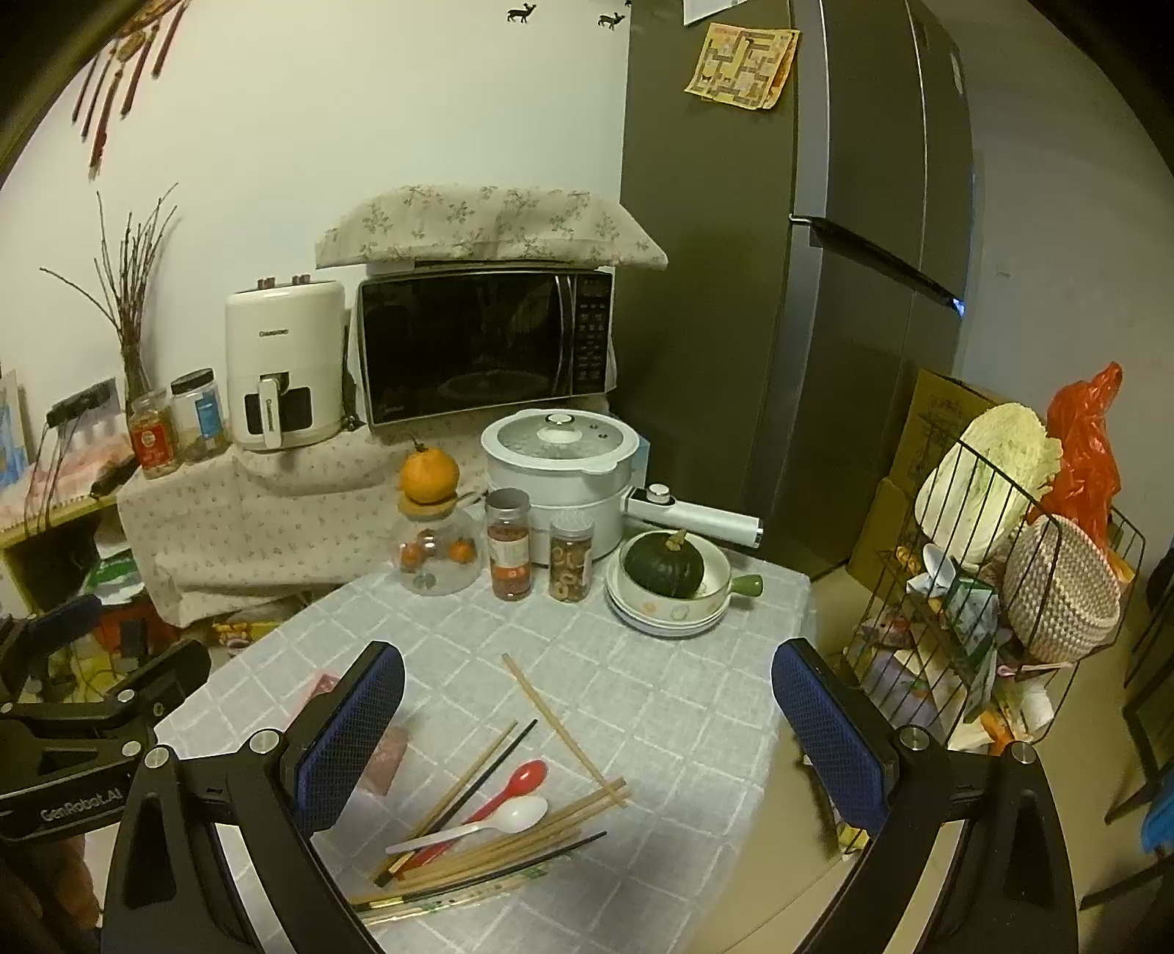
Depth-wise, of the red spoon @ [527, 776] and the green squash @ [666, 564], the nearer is the red spoon.
